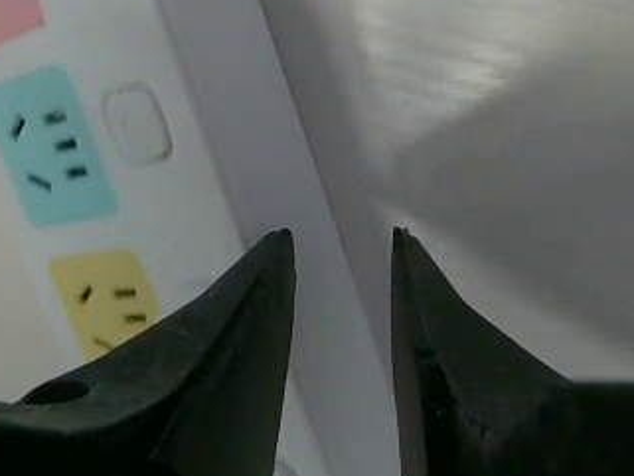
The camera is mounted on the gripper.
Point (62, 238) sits 17.3 cm from the camera.
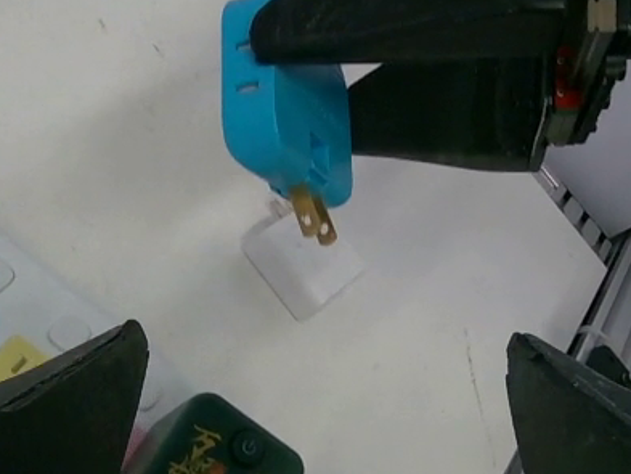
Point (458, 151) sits 22.4 cm from the camera.
